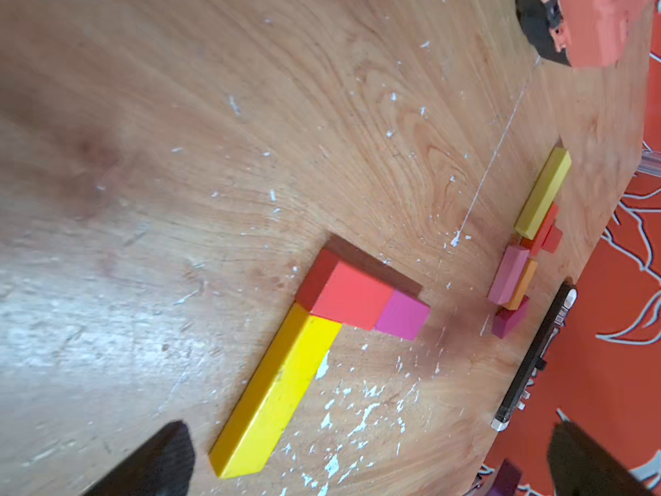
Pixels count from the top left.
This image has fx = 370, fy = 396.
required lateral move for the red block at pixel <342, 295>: left
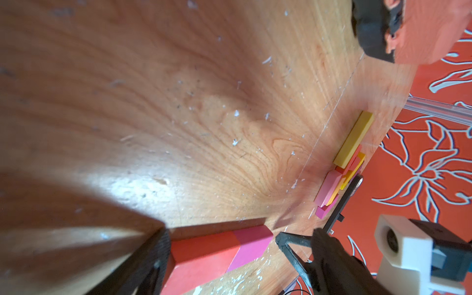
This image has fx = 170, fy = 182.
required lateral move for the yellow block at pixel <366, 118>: right
